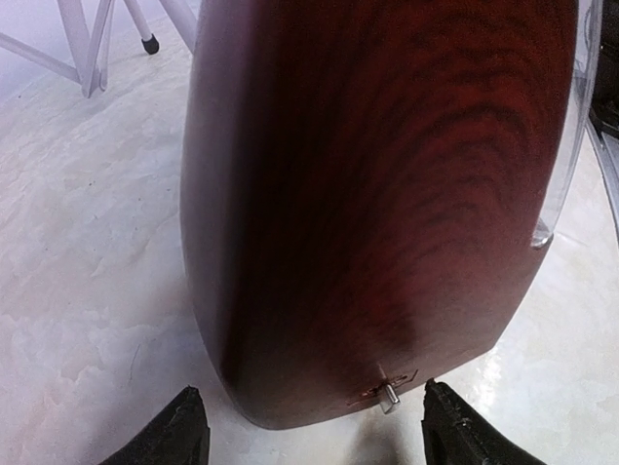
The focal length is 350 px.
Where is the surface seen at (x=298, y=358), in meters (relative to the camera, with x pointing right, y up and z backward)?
(-0.002, -0.029, -0.075)

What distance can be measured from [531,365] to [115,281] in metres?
0.192

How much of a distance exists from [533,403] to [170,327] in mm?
153

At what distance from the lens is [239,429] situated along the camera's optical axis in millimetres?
106

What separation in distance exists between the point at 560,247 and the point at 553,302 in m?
0.041

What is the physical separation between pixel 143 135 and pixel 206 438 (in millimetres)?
219

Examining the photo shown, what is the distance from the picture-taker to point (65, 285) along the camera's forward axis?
0.145m

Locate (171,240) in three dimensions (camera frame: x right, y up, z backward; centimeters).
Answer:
(-7.0, -0.4, -16.5)

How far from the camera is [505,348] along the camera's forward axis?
123 millimetres

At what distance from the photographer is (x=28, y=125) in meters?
0.274

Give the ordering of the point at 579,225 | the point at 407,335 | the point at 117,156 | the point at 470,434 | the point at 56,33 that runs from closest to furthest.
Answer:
the point at 470,434 → the point at 407,335 → the point at 579,225 → the point at 117,156 → the point at 56,33

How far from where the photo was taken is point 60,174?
208mm

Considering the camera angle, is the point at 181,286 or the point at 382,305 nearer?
the point at 382,305

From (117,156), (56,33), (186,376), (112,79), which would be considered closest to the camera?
(186,376)

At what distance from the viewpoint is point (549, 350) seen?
119 millimetres

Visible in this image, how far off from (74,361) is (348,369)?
0.119 m

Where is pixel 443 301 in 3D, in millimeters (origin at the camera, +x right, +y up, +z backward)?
(33, -17, -80)

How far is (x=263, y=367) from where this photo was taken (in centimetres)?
7.4

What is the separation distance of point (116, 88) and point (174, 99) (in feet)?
0.331

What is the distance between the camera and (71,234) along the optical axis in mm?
168

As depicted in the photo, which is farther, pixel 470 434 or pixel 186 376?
pixel 186 376

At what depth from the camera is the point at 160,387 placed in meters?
0.115

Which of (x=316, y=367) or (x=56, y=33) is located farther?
(x=56, y=33)
